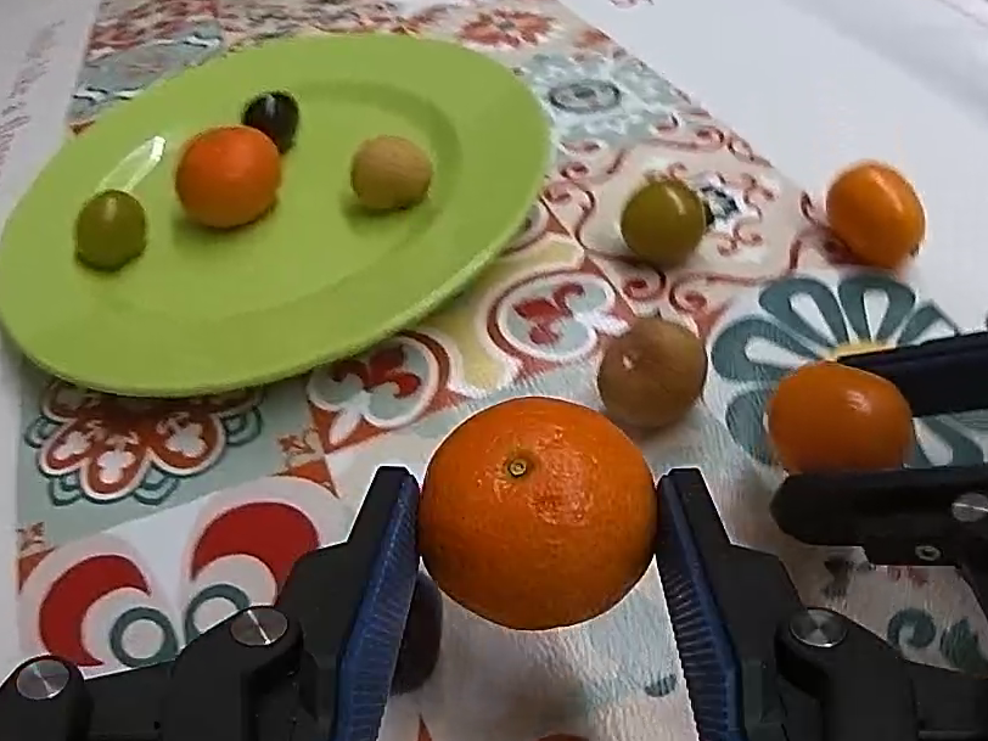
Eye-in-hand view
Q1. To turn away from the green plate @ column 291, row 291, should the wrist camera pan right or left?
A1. right

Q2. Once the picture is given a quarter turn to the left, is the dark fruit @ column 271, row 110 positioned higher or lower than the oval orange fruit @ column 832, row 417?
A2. lower

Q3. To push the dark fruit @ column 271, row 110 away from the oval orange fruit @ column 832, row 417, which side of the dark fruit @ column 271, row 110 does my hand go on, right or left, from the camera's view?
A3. right

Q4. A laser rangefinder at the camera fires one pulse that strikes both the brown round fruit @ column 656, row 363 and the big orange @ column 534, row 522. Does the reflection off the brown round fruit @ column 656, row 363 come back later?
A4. yes

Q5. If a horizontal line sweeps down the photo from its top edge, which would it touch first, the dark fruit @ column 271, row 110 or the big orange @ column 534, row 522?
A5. the dark fruit

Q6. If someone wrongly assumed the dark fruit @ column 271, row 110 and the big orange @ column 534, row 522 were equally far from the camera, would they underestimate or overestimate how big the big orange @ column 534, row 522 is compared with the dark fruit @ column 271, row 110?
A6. overestimate

